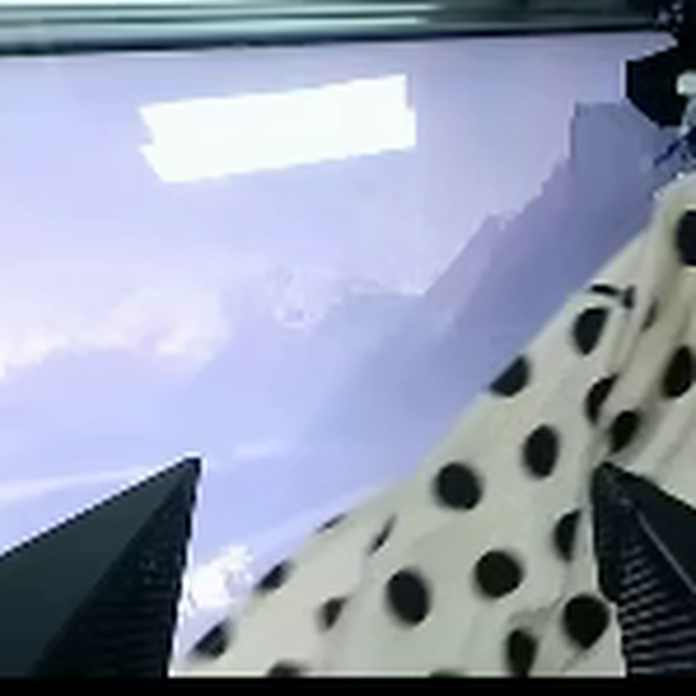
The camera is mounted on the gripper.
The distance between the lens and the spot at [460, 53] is 103.7 cm.
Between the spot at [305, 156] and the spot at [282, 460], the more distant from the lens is the spot at [305, 156].
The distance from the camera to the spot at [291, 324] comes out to 75.2 cm.
